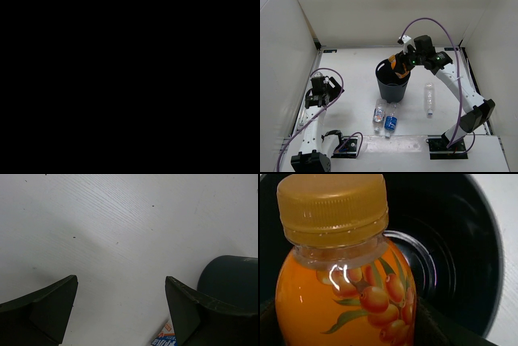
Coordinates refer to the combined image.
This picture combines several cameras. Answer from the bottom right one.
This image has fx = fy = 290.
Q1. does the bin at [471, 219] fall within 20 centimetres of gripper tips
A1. yep

